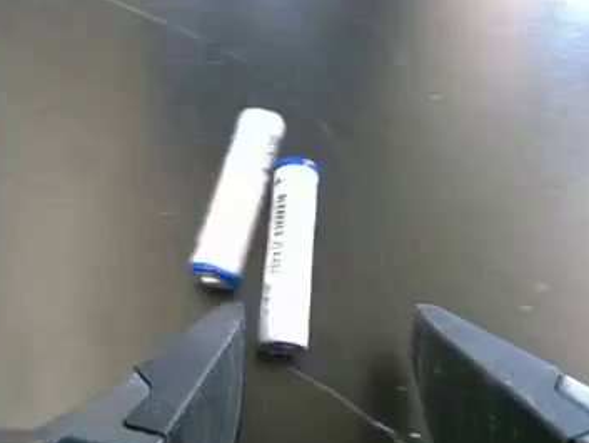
Question: Estimate the distance between the camera and the surface at (574,221). Answer in a sentence.
Answer: The range from the camera to the surface at (574,221) is 13.9 cm.

Question: Which is the closer of the two, the surface at (219,323) or the surface at (441,161)? Answer in a sentence.
Answer: From the camera's viewpoint, the closer of the surface at (219,323) and the surface at (441,161) is the surface at (219,323).

Question: What's the depth of the surface at (559,276) in this frame? Answer in a sentence.
Answer: Judging by eye, the surface at (559,276) is 13.1 cm from the camera.

Question: How far from the camera would you say the surface at (267,124) is? Answer in a sentence.
Answer: The surface at (267,124) has a depth from the camera of 12.8 cm.

Question: Camera-to-surface at (239,206) range? Answer in a sentence.
Answer: From where the picture was taken, the surface at (239,206) is about 11.5 cm away.

Question: Estimate the camera's range to the surface at (49,356). Answer in a sentence.
Answer: Measured from the camera, the surface at (49,356) is 10.4 cm away.

Question: Kindly provide the distance between the surface at (49,356) and the surface at (239,206). Answer in a sentence.
Answer: Going straight from the surface at (49,356) to the surface at (239,206) covers 4.8 cm.

Question: What's the as-the-crow-flies distance from the surface at (267,124) to the surface at (559,276)? Answer in a sentence.
Answer: The actual distance between the surface at (267,124) and the surface at (559,276) is close to 7.9 cm.

